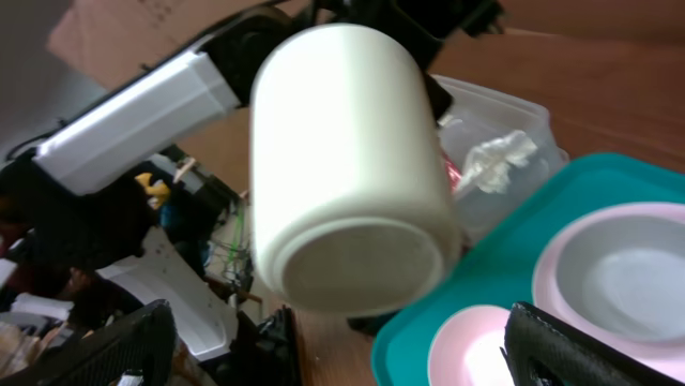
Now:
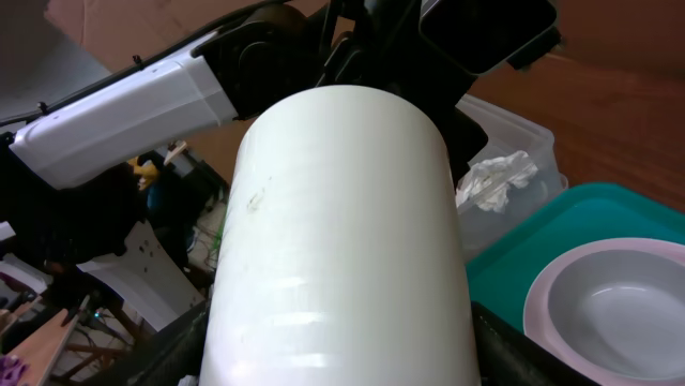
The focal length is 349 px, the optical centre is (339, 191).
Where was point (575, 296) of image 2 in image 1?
[582, 266]
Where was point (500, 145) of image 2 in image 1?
[496, 126]
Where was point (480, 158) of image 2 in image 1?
[477, 141]
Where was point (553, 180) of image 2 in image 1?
[553, 156]
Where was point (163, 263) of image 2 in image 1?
[178, 269]
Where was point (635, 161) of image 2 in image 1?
[633, 128]
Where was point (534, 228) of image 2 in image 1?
[538, 205]
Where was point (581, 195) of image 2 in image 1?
[582, 168]
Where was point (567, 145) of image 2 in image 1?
[565, 120]
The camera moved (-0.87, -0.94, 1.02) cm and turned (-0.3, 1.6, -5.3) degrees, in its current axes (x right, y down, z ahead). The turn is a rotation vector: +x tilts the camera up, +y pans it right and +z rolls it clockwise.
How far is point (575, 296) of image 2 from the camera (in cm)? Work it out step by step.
Match in image 1: (582, 266)
Lens distortion: small
Without the rotation = (582, 266) rotated by (0.3, -1.6, 5.3) degrees = (560, 284)
Parallax in x = 560 - 575 = -15 px
Pixels from centre = 560 - 339 = 221 px
Depth = (focal length · move right - pixels from centre · move ahead) / parallax = (349 · (-0.87) - 221 · 1.02) / (-15) = (-303.63 - 225.42) / (-15) = -529.05 / (-15) = 35.3 cm
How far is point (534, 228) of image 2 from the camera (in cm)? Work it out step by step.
Match in image 1: (538, 205)
Lens distortion: small
Without the rotation = (538, 205) rotated by (0.3, -1.6, 5.3) degrees = (523, 221)
Parallax in x = 523 - 534 = -11 px
Pixels from centre = 523 - 339 = 184 px
Depth = (focal length · move right - pixels from centre · move ahead) / parallax = (349 · (-0.87) - 184 · 1.02) / (-11) = (-303.63 - 187.68) / (-11) = -491.31 / (-11) = 44.7 cm
